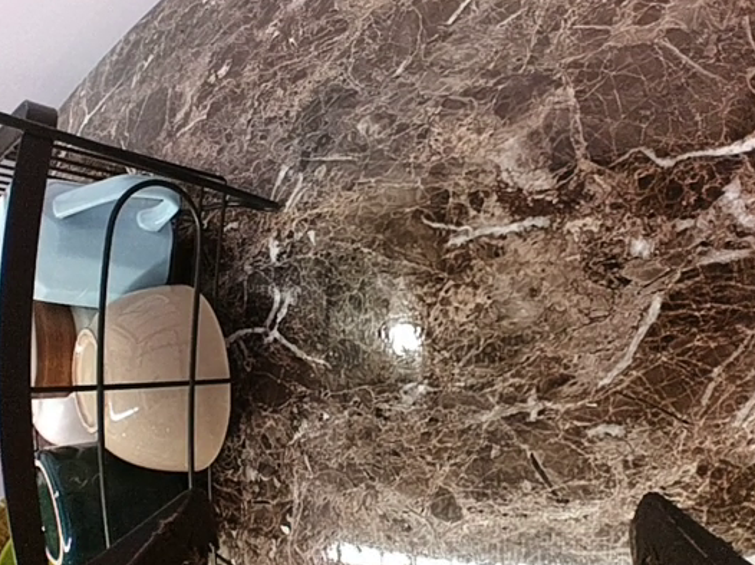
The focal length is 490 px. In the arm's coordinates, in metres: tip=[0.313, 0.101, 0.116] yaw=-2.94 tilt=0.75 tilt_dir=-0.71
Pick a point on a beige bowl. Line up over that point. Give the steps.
Beige bowl: pixel (149, 321)
Spot straight below the gripper: (557, 437)
Offset right in the image: about -0.190 m
Offset up in the image: about 0.047 m
Image right, in the arm's axes = (cos(yaw), sin(yaw)) = (cos(-2.94), sin(-2.94)) = (-0.980, -0.200)
Image up, in the arm's axes = (-sin(yaw), cos(yaw)) = (0.200, -0.980)
Move = offset right * image right + offset up * image up = -0.190 * (-0.980, -0.200) + 0.047 * (0.200, -0.980) = (0.196, -0.008) m
New position = tip + move = (0.313, 0.101) + (0.196, -0.008) = (0.509, 0.093) m
Distance to move = sqrt(0.196^2 + (-0.008)^2) = 0.196 m
Lined up before moving (within 0.02 m)? 0.196 >= 0.02, so no
